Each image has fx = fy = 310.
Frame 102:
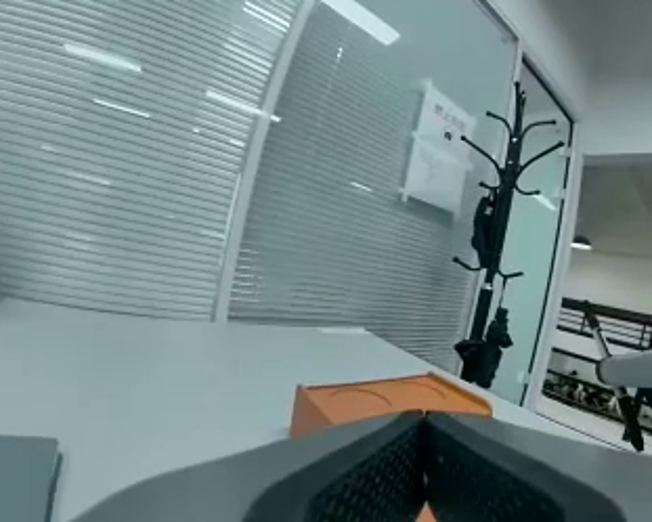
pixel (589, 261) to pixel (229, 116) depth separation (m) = 2.636
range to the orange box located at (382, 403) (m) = 0.403
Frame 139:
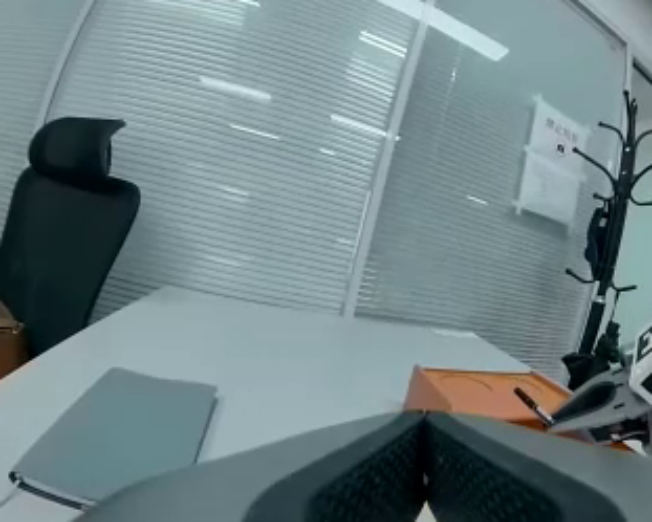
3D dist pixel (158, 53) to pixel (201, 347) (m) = 0.891
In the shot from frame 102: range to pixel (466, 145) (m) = 1.259
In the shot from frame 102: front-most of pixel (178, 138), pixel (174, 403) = pixel (174, 403)
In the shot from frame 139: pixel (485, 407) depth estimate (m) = 0.351
